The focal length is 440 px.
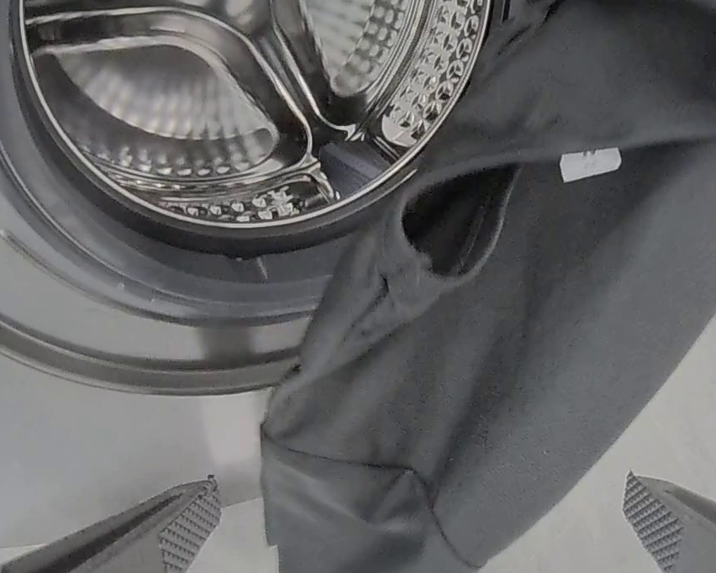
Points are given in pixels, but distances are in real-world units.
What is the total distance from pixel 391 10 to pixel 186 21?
234 millimetres

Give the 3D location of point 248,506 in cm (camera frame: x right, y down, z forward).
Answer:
(-12.5, 24.3, 45.5)

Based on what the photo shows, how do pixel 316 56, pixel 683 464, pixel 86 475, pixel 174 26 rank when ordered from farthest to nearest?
pixel 683 464 → pixel 316 56 → pixel 174 26 → pixel 86 475

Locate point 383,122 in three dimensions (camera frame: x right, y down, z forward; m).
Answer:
(0.030, -0.210, 0.534)

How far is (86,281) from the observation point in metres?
0.207

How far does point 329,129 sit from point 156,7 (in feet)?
0.836

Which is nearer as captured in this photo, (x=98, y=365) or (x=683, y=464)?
(x=98, y=365)

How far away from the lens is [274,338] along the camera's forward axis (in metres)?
0.303

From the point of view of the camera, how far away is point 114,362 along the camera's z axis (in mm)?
251

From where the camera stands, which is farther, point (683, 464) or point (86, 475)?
point (683, 464)

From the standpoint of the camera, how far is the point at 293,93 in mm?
487

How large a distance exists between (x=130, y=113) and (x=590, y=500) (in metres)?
0.827

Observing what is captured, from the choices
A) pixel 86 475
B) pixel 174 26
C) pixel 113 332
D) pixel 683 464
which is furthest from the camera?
pixel 683 464

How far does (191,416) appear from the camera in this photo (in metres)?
0.309

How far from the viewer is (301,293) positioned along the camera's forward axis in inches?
11.25

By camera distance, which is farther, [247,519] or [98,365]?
[247,519]

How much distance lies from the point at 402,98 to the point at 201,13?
25.6cm

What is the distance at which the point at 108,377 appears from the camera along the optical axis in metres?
0.249

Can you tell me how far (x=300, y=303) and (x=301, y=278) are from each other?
0.017 m

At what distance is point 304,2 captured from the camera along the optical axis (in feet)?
1.356

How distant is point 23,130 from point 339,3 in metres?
0.401

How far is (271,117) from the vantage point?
1.638 ft

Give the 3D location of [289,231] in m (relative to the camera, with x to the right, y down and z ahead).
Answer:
(-0.052, -0.041, 0.328)
